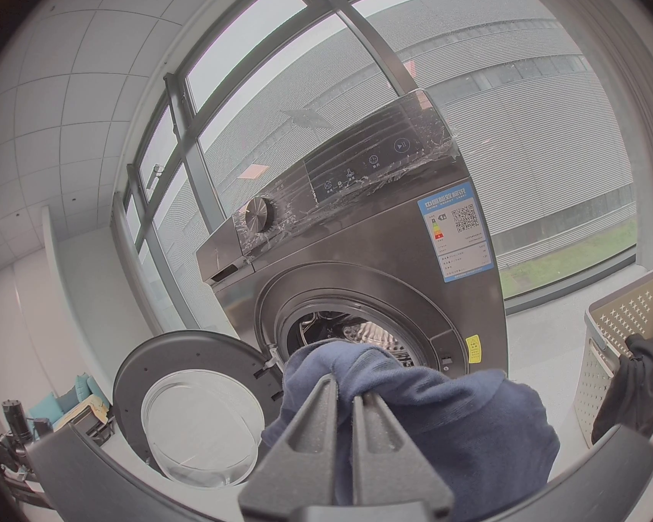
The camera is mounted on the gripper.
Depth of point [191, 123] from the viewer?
133.7cm
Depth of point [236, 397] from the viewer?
37.5cm
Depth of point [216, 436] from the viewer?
33.4cm
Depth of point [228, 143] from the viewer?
129.6cm
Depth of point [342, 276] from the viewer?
30.2cm
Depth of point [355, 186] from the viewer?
23.5cm
